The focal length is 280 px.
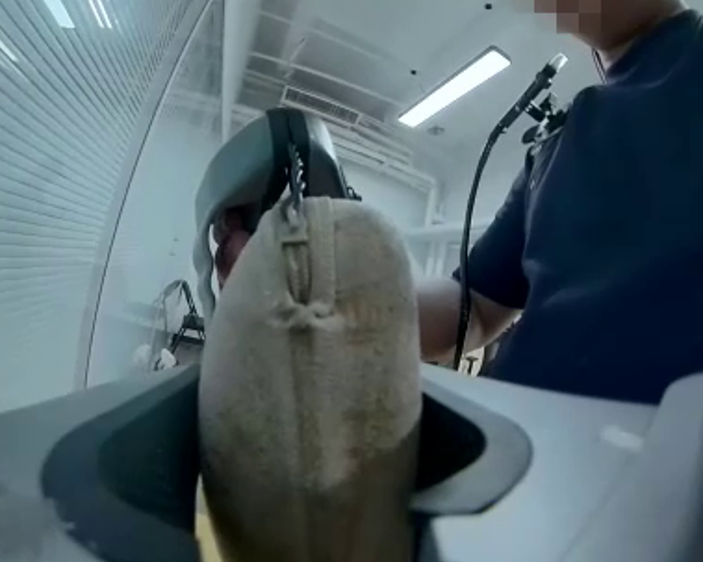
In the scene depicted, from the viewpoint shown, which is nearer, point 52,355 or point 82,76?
point 82,76

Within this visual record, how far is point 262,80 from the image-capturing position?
2.586 meters

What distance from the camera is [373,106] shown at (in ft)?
10.107

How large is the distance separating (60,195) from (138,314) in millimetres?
1094

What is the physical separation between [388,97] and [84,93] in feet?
10.869

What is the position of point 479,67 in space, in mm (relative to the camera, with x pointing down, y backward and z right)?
(-1464, -1651, 1017)

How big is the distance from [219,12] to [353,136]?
231.5cm

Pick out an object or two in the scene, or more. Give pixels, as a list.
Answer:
- tan glasses case [310,373]

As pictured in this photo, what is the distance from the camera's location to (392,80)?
2.614 metres

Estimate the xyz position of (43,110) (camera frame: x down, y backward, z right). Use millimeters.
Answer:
(-270, -230, -510)

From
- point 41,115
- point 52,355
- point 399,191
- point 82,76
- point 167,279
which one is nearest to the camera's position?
point 41,115

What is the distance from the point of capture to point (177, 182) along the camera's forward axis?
4.327ft

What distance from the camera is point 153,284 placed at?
1.429m

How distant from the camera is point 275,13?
1.821 metres

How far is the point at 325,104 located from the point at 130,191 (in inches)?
99.62

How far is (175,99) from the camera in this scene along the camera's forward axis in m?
0.823

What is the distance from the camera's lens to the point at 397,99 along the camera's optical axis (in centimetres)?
292.0

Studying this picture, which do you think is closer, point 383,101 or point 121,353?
point 121,353
